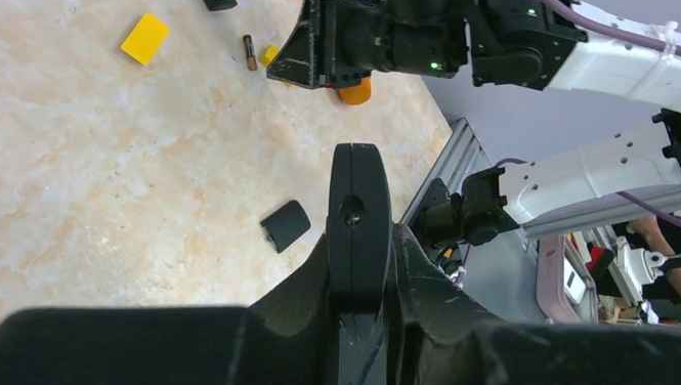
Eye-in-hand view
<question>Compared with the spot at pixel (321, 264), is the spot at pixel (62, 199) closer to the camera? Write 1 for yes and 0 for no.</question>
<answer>0</answer>
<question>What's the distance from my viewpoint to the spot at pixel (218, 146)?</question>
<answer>0.456 metres</answer>
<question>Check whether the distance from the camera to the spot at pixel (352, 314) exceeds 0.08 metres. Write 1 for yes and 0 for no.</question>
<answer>1</answer>
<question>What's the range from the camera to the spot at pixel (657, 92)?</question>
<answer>0.360 metres</answer>
